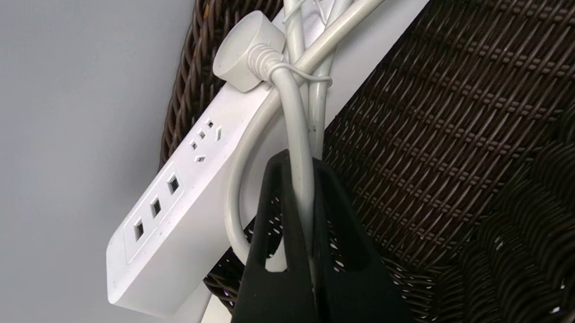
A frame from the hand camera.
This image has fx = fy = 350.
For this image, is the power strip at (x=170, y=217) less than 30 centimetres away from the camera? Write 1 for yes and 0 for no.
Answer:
1
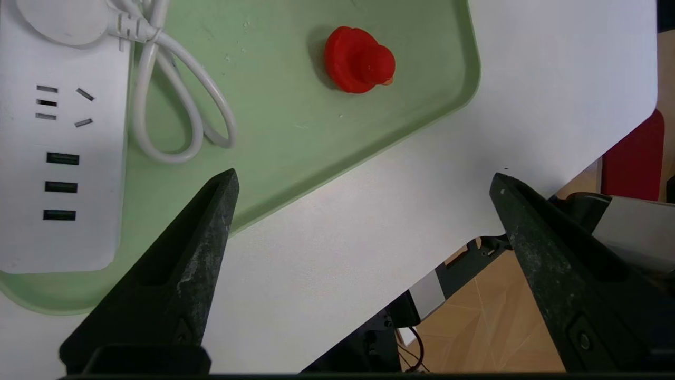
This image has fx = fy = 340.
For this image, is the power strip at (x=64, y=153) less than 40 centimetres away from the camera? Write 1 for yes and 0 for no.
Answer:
1
